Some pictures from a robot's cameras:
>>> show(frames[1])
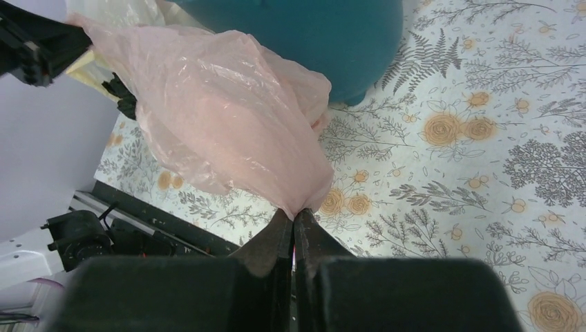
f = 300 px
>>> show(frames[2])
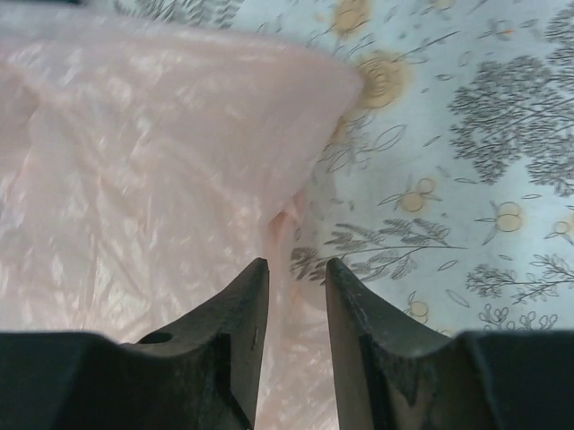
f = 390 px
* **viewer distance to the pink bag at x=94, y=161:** 25.2 cm.
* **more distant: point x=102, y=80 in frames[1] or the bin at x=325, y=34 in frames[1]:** Point x=102, y=80 in frames[1].
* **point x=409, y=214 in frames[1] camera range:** 36.9 cm.
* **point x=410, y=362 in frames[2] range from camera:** 4.2 cm.
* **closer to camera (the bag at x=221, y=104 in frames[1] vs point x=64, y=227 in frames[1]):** The bag at x=221, y=104 in frames[1].
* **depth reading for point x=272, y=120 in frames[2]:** 22.0 cm.
